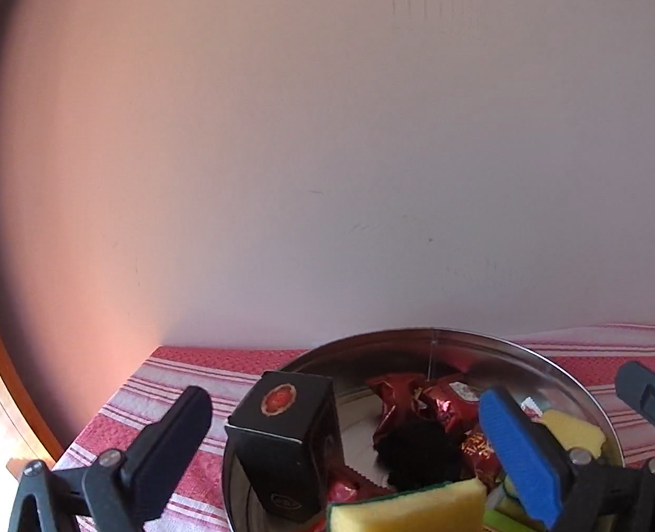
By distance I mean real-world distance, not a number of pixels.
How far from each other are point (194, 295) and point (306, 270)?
5.81 inches

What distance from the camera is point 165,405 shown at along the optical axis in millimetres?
285

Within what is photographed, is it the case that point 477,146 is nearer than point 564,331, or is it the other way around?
point 477,146

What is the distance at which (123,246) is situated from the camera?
36.6 cm

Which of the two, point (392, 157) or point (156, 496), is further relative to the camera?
point (392, 157)

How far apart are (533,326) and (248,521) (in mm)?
365

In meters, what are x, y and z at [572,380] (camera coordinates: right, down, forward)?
(0.188, 0.083, 0.182)

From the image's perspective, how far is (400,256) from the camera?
0.329m

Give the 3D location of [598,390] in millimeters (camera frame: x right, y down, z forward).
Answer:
(296, 129, 238)

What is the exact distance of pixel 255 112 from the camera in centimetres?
30.1

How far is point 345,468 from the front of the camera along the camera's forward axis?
0.508ft

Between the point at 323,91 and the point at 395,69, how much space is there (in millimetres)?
74

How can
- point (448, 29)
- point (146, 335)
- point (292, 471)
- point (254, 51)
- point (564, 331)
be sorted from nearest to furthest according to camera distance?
point (292, 471) < point (448, 29) < point (254, 51) < point (564, 331) < point (146, 335)

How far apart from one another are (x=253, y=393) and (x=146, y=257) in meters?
0.285

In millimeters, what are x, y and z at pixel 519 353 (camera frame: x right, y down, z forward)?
(166, 73, 234)

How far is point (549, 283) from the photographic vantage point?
12.31 inches

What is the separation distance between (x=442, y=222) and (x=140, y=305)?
1.296 feet

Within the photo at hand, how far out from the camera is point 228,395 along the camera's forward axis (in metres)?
0.299

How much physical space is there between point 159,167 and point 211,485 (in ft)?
1.088

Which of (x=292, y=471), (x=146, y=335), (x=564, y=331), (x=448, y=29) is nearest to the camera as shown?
(x=292, y=471)

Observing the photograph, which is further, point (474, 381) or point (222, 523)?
point (474, 381)

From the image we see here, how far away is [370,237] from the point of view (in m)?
0.327

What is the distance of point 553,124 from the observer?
259mm
